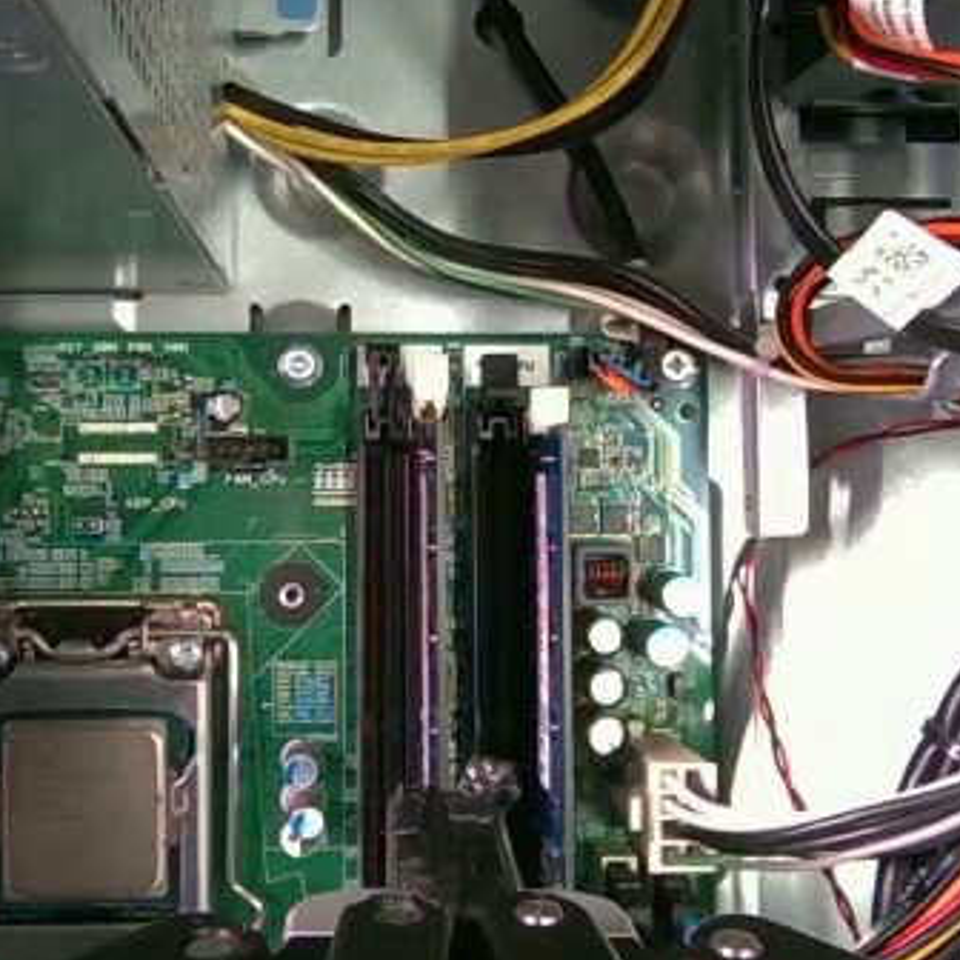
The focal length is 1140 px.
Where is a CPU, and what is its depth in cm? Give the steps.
Pixel: (81, 810)
Opposite edges: (81, 718), (81, 904)
Size in pixels = 904 - 718 = 186 px
Physical size ≈ 3.3 cm
Distance from the camera = focal length · physical size / size in pixels = 1140 · 3.3 / 186 = 20.2 cm
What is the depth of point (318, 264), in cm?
22.8
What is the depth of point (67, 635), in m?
0.21
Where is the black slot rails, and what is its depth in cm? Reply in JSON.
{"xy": [504, 578], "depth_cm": 20.6}
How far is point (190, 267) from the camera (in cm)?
19.4
